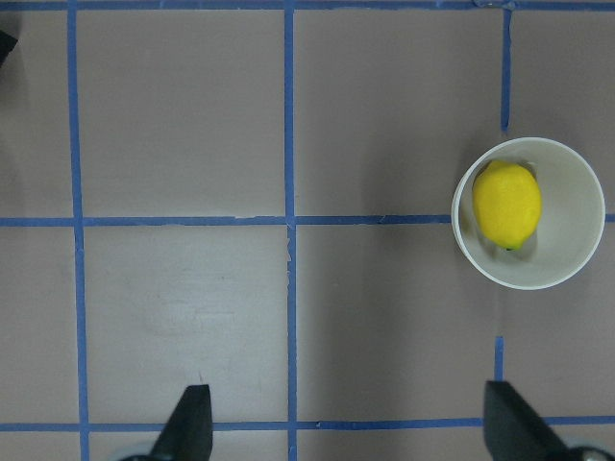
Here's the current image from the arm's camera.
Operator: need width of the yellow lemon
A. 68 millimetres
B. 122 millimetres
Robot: A
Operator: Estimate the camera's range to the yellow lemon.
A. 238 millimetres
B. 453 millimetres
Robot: B
